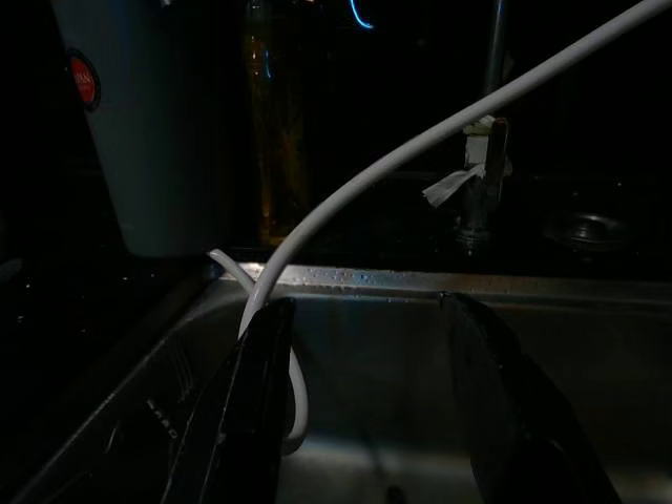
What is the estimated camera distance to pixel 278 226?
414 mm

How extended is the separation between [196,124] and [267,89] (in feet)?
0.217

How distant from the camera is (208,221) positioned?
38.9cm

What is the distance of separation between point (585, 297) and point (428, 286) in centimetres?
12.9

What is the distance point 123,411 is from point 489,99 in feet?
1.016

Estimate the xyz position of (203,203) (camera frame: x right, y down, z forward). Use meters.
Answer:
(-0.121, -0.039, 0.380)

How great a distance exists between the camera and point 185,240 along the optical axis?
38.3 centimetres

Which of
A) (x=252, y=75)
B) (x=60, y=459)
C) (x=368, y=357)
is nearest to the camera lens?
(x=60, y=459)

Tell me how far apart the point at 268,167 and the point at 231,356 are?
32.2 cm

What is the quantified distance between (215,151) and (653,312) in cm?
39.2

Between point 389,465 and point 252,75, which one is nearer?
point 252,75

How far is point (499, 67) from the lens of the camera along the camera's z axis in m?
0.341

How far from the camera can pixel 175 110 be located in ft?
1.107

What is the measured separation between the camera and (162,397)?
31.2 centimetres

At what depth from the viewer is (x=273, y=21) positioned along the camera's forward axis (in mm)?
338

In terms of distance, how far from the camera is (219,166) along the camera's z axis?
0.387m

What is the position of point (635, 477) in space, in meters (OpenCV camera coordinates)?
(0.271, 0.209, 0.381)

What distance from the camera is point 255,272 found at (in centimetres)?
39.7

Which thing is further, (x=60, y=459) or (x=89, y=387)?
(x=89, y=387)

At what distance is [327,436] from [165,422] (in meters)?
0.182

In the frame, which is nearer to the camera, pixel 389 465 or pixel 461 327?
pixel 461 327

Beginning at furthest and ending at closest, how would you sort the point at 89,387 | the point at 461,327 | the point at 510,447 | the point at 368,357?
1. the point at 368,357
2. the point at 89,387
3. the point at 461,327
4. the point at 510,447

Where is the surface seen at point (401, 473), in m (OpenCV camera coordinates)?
(0.065, 0.226, 0.419)
